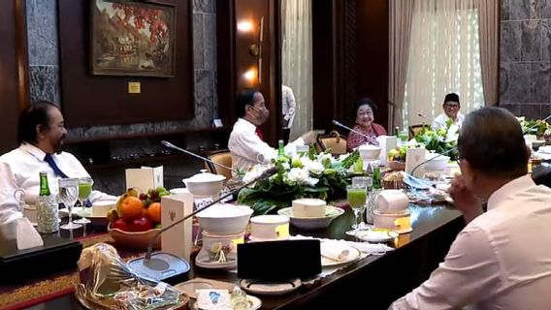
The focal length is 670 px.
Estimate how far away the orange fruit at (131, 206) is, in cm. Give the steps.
Endpoints: (119, 208), (143, 208)
Actual size ≈ 8.0 cm
Size in pixels = 143 − 119 = 24 px
Distance = focal length × actual size ÷ size in pixels = 670 × 8.0 ÷ 24 = 223.3 cm
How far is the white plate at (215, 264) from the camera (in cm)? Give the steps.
Endpoints: (195, 264), (236, 264)
Actual size ≈ 12.1 cm
Size in pixels = 236 − 195 = 41 px
Distance = focal length × actual size ÷ size in pixels = 670 × 12.1 ÷ 41 = 197.7 cm
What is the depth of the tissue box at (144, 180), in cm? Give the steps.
Endpoints: (125, 178), (163, 178)
Actual size ≈ 15.6 cm
Size in pixels = 163 − 125 = 38 px
Distance = focal length × actual size ÷ size in pixels = 670 × 15.6 ÷ 38 = 275.1 cm
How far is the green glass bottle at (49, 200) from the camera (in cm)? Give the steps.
Endpoints: (45, 172), (48, 234)
Actual size ≈ 22.6 cm
Size in pixels = √((48 − 45)² + (234 − 172)²) = 62 px
Distance = focal length × actual size ÷ size in pixels = 670 × 22.6 ÷ 62 = 244.2 cm
